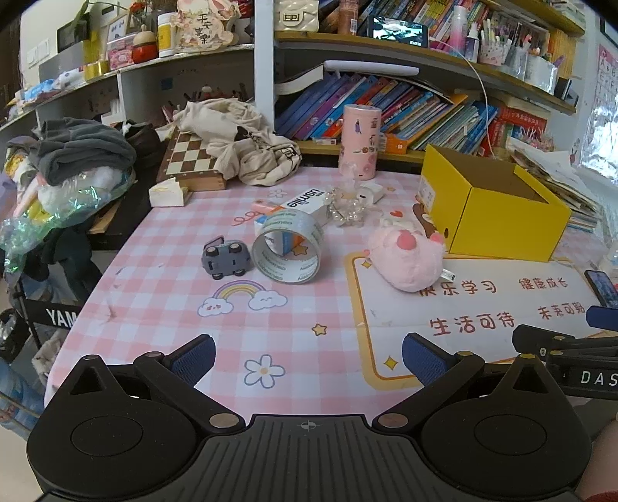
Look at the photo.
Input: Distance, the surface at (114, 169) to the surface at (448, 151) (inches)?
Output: 26.4 inches.
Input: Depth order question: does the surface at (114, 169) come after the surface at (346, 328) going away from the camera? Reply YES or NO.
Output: YES.
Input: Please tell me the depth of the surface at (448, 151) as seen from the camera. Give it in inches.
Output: 20.1 inches.
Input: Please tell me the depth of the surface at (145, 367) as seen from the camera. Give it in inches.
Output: 3.1 inches.
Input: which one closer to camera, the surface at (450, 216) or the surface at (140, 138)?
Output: The surface at (450, 216).
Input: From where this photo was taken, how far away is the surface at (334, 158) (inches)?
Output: 27.3 inches.
